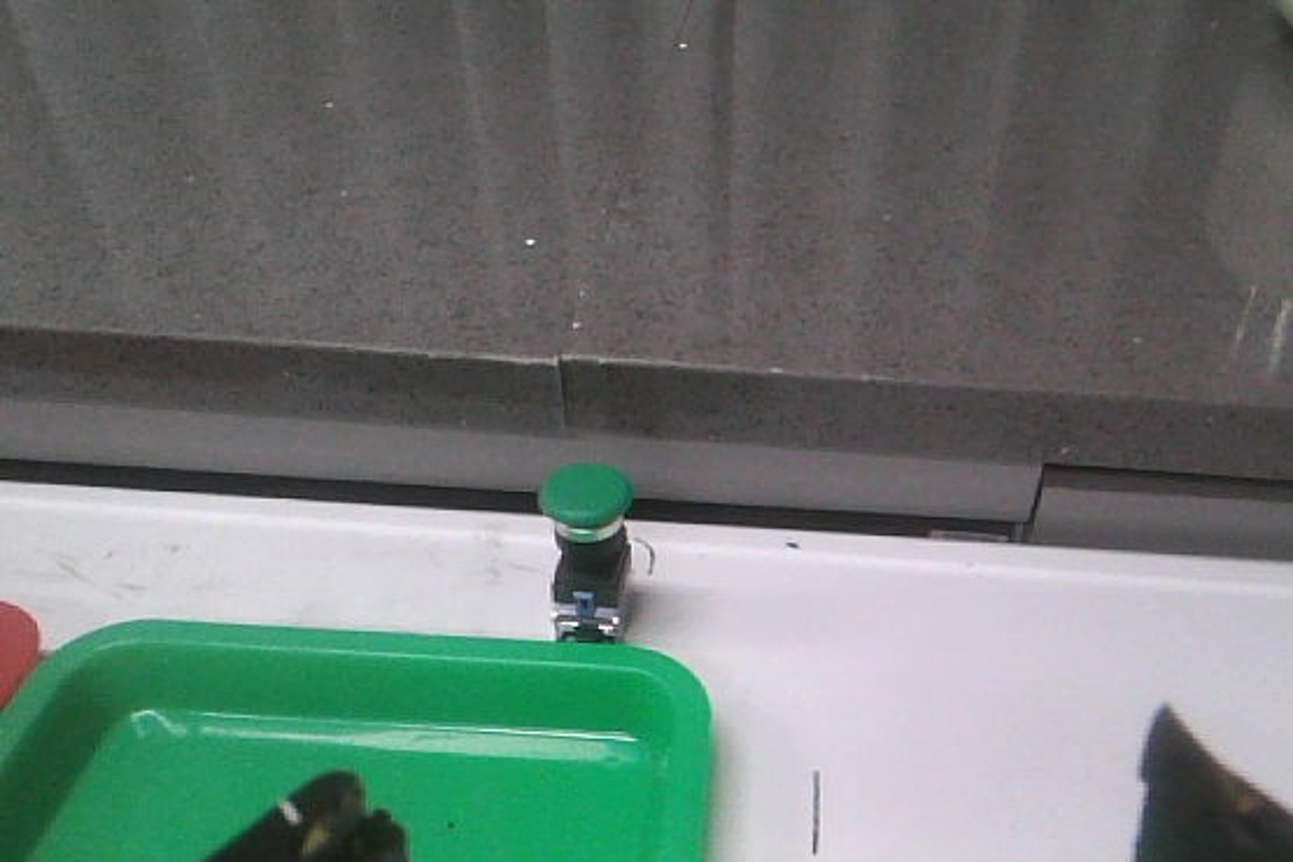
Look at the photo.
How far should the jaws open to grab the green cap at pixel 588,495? around 3.8 centimeters
